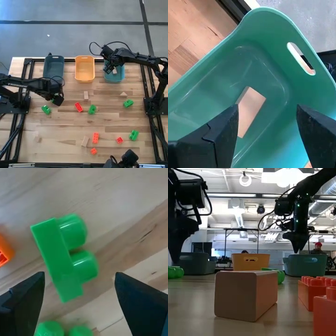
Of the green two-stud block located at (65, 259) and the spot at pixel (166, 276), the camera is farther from the spot at pixel (166, 276).
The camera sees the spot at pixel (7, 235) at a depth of twelve centimetres.
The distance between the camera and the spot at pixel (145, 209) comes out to fourteen centimetres.
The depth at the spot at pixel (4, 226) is twelve centimetres.
